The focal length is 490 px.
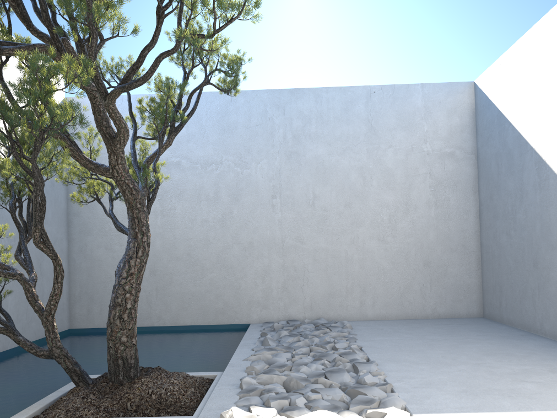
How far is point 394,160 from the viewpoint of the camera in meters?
5.77

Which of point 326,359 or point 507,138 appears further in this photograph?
point 507,138

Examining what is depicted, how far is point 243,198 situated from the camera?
5.77 metres

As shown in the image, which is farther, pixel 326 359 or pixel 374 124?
pixel 374 124

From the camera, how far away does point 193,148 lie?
584 centimetres

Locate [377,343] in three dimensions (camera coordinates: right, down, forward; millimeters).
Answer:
(854, 1165, 4147)

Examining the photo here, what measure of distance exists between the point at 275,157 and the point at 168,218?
4.76 feet

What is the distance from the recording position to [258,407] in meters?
2.34

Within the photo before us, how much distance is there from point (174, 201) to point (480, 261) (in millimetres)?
3638

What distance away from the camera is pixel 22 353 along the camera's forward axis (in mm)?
4470

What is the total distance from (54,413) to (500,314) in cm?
441

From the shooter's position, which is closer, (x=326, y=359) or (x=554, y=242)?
(x=326, y=359)

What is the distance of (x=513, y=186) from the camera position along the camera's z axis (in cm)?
484

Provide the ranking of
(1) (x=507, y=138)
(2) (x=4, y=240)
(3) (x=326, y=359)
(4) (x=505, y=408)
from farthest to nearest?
(1) (x=507, y=138)
(2) (x=4, y=240)
(3) (x=326, y=359)
(4) (x=505, y=408)

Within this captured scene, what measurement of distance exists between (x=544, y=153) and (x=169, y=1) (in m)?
3.53

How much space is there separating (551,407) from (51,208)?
5.03 metres

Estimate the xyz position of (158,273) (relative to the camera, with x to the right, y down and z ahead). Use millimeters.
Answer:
(-1418, 764, 5707)

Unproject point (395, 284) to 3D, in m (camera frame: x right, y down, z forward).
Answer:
(1.37, 0.88, 5.63)

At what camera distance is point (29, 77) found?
6.90 ft

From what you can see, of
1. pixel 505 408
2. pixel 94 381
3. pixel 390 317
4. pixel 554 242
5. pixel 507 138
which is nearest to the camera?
pixel 505 408

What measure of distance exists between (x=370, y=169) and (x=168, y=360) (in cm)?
319

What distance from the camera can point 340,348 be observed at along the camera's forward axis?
3.93 m

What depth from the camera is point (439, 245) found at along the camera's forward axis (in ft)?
18.6
